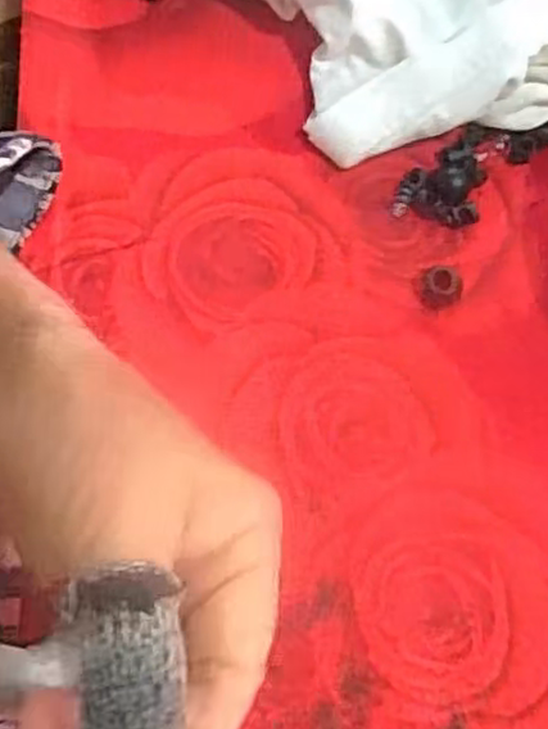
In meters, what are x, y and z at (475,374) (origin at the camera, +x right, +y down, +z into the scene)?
(0.074, 0.003, 0.304)

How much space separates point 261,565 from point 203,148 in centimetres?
17.8

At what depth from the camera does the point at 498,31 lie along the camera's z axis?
0.983ft

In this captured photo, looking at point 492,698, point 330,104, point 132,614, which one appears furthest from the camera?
point 330,104

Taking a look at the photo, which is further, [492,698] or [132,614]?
[492,698]

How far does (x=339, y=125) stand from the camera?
1.025 ft

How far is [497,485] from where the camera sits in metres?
0.292

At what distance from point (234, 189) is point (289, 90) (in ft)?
0.161

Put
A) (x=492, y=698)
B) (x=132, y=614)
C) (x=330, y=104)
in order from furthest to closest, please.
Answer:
(x=330, y=104) > (x=492, y=698) > (x=132, y=614)

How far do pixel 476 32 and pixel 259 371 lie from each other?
0.151 meters

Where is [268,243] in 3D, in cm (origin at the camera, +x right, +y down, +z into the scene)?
(-0.2, -4.7, 32.0)

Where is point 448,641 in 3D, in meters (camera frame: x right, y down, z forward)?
(0.058, 0.090, 0.279)

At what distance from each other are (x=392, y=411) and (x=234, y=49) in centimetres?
16.6

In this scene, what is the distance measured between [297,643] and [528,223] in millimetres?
176

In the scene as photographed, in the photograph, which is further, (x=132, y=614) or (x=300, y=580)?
(x=300, y=580)

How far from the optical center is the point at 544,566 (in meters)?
0.284

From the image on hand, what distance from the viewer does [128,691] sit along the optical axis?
0.601 ft

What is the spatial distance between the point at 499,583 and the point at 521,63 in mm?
186

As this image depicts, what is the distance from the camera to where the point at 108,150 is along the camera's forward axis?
337mm

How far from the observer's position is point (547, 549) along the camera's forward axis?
0.285m

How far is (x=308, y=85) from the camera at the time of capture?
0.333 meters

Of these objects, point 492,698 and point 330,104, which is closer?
point 492,698

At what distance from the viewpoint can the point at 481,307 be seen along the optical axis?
12.26 inches
